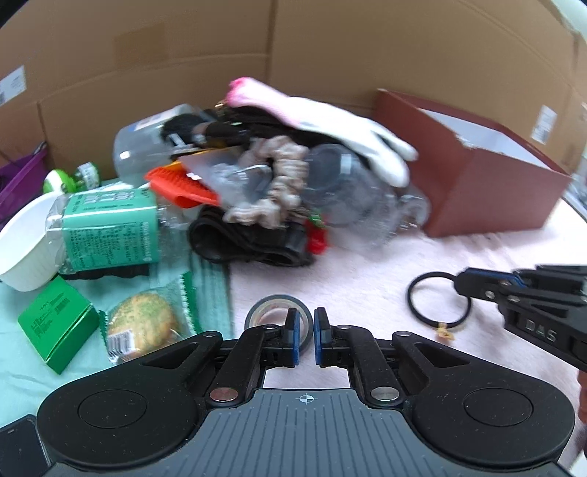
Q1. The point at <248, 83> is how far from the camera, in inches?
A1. 7.3

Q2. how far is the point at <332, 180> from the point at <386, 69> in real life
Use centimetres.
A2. 25.8

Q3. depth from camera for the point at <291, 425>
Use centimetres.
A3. 5.0

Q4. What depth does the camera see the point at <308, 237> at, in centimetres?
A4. 19.5

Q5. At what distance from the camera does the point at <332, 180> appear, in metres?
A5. 0.172

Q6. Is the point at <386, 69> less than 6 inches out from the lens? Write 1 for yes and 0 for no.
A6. 0

